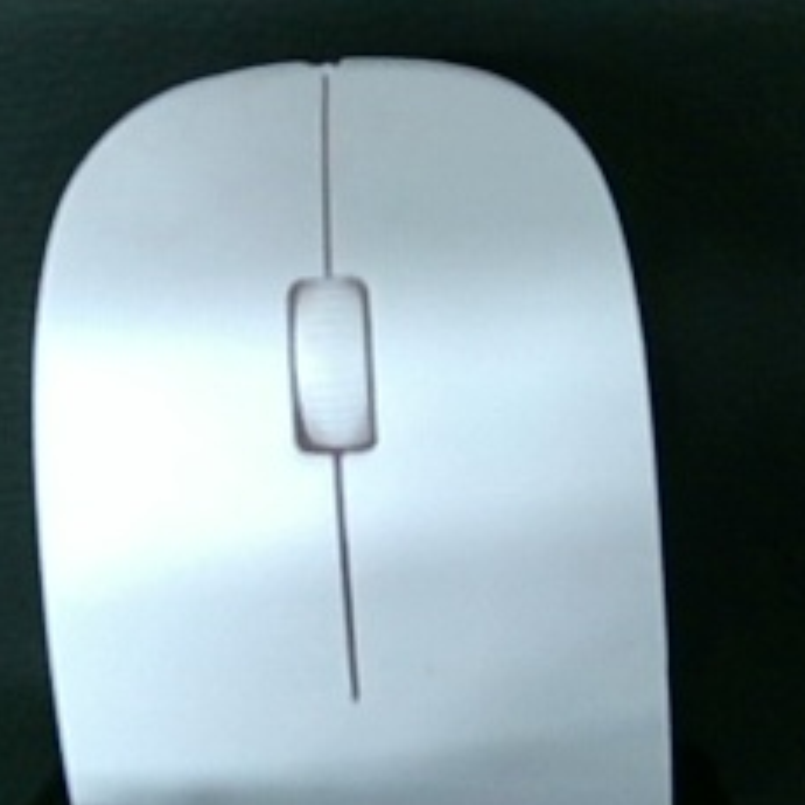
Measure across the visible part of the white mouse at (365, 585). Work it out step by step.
Actual size ≈ 5.7 cm
Endpoints: (42, 608), (664, 565)
Size in the image = sqrt((664 - 42)^2 + (608 - 565)^2) = 623 px
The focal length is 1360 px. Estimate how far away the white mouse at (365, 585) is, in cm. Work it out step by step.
Distance = focal length * actual size / size in the image = 1360 * 5.7 / 623 = 12.4 cm
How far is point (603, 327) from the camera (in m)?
0.12
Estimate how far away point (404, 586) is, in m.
0.12
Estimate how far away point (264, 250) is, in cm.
12.4
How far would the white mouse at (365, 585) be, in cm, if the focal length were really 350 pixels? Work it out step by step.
Distance = focal length * actual size / size in the image = 350 * 5.7 / 623 = 3.2 cm
